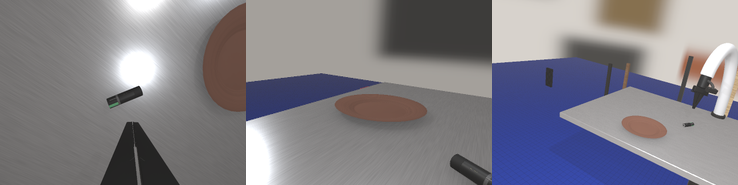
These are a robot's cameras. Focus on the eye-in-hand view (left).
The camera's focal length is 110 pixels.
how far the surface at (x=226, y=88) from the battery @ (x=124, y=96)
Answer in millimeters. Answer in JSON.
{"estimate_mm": 244}
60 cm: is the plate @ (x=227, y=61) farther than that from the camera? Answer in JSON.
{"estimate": false}
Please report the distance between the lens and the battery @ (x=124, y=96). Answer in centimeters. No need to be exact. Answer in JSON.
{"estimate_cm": 21}
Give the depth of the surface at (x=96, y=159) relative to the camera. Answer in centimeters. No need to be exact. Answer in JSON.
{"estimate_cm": 25}
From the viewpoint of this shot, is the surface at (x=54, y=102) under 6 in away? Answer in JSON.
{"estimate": false}
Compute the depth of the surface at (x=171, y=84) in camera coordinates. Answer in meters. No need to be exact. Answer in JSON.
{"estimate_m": 0.24}
